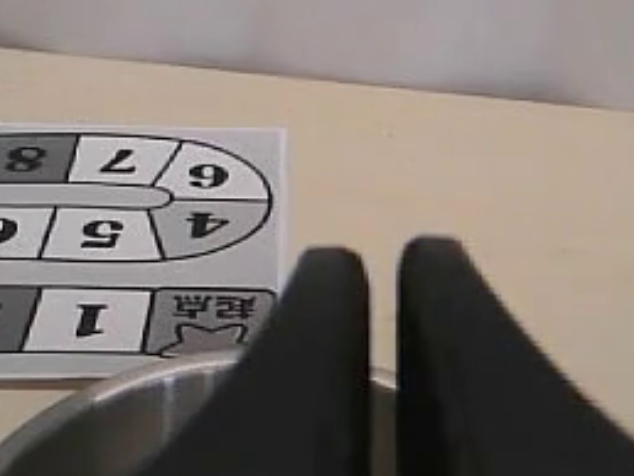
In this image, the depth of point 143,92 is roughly 69.7 cm.
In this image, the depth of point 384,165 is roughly 63.7 cm.
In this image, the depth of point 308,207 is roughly 59.7 cm.
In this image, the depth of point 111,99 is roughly 68.8 cm.
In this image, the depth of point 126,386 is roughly 40.8 cm.
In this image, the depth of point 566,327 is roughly 52.3 cm.
